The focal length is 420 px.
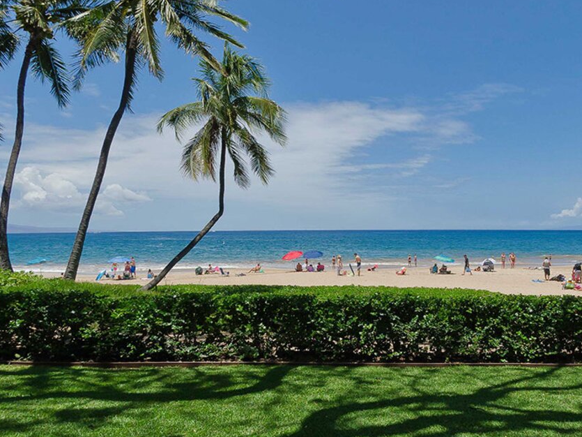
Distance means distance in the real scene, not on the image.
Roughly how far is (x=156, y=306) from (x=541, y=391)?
6041 millimetres

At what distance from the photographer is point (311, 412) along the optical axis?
5027mm

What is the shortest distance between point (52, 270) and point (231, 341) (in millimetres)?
47966

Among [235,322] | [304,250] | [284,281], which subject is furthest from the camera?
[304,250]

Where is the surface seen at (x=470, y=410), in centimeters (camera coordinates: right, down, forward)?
(208, 218, 473)

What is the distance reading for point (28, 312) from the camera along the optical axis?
792cm

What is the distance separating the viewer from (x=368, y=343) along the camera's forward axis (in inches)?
279

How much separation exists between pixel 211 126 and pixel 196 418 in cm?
1120

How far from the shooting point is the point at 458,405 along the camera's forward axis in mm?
4931

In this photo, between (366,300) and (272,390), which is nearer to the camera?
(272,390)

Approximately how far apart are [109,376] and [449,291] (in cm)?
582

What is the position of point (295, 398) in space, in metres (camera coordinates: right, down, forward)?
(0.12, 2.21, 5.55)

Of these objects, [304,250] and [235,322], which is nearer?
[235,322]

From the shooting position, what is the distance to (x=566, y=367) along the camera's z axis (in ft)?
20.4

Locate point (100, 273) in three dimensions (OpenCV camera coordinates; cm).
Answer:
(-1651, 468, 4254)

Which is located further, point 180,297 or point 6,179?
point 6,179

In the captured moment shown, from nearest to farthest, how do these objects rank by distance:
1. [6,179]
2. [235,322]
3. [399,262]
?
[235,322], [6,179], [399,262]

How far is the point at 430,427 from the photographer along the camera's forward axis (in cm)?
438

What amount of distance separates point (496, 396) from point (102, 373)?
568 cm

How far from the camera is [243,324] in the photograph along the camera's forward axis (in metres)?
7.50

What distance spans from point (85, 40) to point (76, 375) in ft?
30.0

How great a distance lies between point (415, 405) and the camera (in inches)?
199

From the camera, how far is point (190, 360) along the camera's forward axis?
7.61 m
